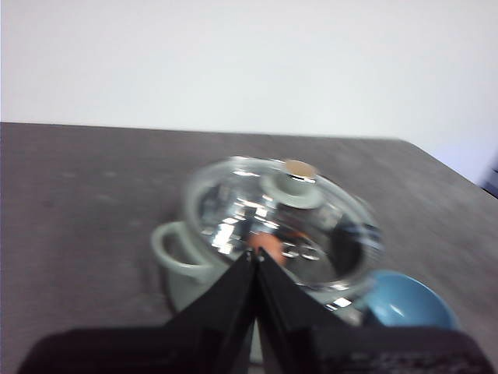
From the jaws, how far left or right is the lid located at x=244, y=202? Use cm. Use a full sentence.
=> The arm's lateral step to align the jaws with the lid located at x=244, y=202 is 1.3 centimetres to the left.
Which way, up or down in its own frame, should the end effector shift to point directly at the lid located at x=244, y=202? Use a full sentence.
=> In the gripper's own frame, the vertical direction toward the lid located at x=244, y=202 is down.
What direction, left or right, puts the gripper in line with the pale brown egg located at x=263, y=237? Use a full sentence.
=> With the gripper as reference, the pale brown egg located at x=263, y=237 sits to the right.
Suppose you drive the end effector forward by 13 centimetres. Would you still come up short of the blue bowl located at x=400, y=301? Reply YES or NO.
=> YES
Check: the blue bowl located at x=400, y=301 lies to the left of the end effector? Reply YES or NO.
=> NO
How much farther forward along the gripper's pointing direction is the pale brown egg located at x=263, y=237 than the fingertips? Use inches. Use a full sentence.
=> In the pointing direction, the distance still to close between the jaws and the pale brown egg located at x=263, y=237 is 11.0 inches.
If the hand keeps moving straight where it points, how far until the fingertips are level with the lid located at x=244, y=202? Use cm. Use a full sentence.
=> The forward distance from the fingertips along the gripper's axis to the lid located at x=244, y=202 is 31.3 centimetres.
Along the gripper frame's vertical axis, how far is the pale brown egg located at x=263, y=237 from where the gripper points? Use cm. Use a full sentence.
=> The up/down offset of the pale brown egg located at x=263, y=237 from the tool axis, in the gripper's own frame, is 14.3 centimetres down.
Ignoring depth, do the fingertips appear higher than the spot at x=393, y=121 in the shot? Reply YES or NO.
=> NO.
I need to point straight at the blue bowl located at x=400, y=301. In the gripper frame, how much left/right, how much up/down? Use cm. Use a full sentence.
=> To line the gripper up with the blue bowl located at x=400, y=301 in its own frame, it should move 20.2 centimetres to the right and 25.0 centimetres down.
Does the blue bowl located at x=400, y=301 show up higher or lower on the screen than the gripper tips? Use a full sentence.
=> The blue bowl located at x=400, y=301 is lower in the image.
